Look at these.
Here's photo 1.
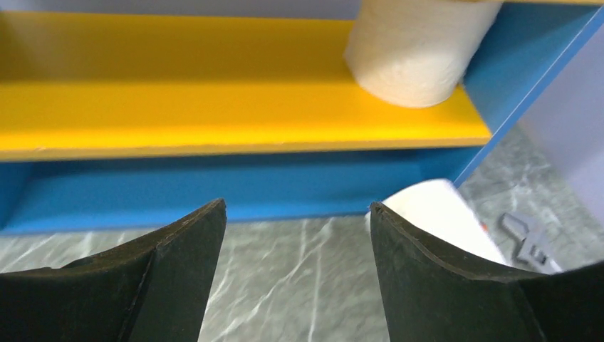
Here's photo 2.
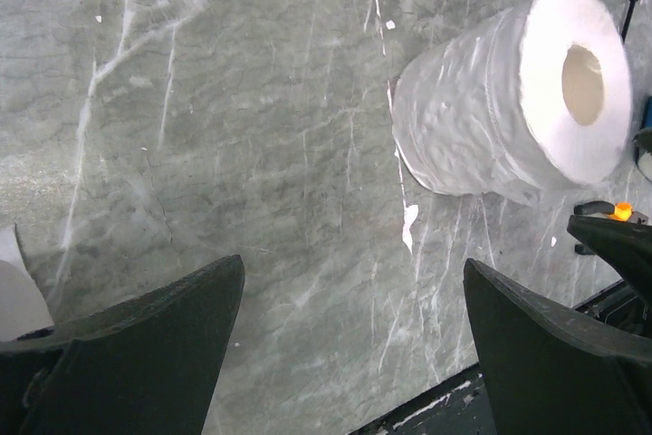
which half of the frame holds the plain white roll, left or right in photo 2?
right
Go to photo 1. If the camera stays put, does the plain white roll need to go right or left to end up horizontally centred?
left
